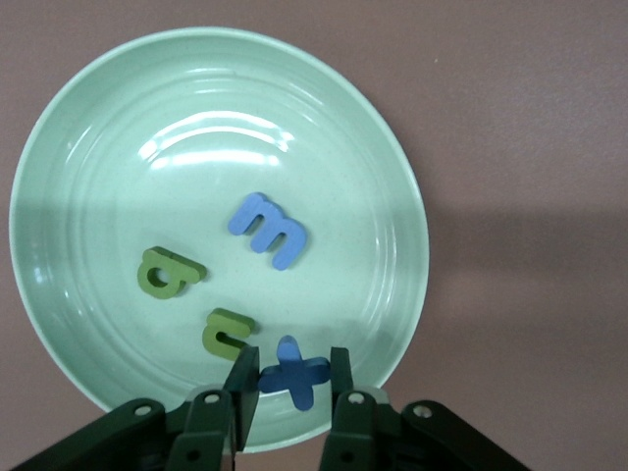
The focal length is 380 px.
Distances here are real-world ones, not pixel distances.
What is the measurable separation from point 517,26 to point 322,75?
95 mm

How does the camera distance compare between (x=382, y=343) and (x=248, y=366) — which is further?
(x=382, y=343)

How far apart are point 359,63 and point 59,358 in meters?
0.210

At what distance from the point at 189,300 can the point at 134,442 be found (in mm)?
107

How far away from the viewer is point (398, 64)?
0.179m

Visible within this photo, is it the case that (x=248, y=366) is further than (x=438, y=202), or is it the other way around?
(x=438, y=202)

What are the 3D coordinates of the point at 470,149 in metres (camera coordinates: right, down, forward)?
(0.074, -0.043, 0.182)

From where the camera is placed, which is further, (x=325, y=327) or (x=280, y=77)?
(x=325, y=327)

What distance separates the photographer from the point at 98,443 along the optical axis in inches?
3.73

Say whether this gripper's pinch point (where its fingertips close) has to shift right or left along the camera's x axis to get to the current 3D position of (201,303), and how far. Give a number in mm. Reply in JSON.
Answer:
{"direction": "left", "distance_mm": 52}

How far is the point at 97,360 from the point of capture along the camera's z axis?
203mm

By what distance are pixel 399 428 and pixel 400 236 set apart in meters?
0.086

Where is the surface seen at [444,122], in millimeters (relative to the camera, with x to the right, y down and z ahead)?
(61, -56, 181)

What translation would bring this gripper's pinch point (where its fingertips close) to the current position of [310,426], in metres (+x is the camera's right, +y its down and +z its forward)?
(0.007, 0.029, 0.020)

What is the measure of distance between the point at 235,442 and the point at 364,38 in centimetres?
17.7

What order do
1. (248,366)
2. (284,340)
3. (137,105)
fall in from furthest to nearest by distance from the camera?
1. (137,105)
2. (284,340)
3. (248,366)

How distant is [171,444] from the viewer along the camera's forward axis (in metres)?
0.106

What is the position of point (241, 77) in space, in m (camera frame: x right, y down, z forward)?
(-0.035, -0.076, 0.177)

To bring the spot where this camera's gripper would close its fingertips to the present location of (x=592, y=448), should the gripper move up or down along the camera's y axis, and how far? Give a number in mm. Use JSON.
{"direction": "down", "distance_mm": 49}

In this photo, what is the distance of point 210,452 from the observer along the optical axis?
8.6 cm

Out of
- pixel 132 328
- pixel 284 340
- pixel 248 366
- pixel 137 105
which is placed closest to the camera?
pixel 248 366

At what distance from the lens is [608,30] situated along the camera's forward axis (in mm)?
169

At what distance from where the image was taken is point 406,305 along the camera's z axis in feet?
0.564

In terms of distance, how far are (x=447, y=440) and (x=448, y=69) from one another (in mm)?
157

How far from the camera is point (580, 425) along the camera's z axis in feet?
0.657

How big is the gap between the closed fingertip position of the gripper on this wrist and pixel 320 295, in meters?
0.048

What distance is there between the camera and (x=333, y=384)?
0.429 ft
